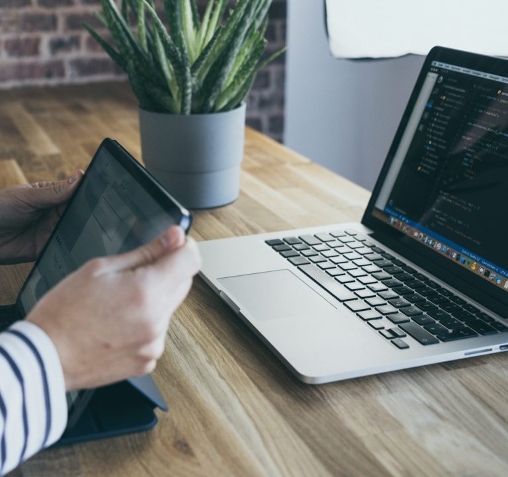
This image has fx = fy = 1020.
(1) If you measured from the camera, would the laptop key near column 327, row 283 or the white ceramic planter be closer?
Solution: the laptop key
(2) camera to the point at column 149, row 304 distance pls
Solution: 858mm
(3) How far from the camera would you say the point at column 62, row 311 is?
Solution: 863mm
